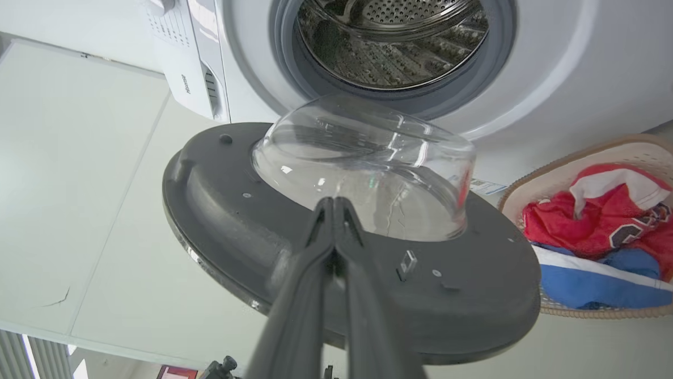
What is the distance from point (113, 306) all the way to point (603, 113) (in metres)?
1.250

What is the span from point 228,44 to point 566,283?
0.616 m

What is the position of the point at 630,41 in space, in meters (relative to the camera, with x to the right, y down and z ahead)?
(0.343, -0.172, 0.314)

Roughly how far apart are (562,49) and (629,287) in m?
0.337

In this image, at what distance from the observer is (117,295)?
824 mm

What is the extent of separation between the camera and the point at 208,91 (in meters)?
0.544

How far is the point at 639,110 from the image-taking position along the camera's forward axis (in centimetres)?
40.6

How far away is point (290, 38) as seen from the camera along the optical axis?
1.279ft

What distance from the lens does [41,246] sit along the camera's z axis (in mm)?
822

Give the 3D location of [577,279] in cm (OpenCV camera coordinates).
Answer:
(35.9, 13.5, 41.3)

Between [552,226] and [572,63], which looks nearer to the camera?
[572,63]

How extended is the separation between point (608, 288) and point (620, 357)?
0.167 m

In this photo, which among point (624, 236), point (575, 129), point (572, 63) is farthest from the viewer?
point (575, 129)

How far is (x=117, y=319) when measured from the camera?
2.671ft

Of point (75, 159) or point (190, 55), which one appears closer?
point (190, 55)

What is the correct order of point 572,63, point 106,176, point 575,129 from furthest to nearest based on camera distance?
point 106,176 → point 575,129 → point 572,63

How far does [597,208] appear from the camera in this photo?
1.500 ft

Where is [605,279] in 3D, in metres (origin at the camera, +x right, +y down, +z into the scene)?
(0.384, 0.129, 0.392)

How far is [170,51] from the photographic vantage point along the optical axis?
47.1 cm

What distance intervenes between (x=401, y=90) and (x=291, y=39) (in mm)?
253

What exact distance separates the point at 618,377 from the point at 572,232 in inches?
9.64

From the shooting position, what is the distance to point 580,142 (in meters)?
0.494
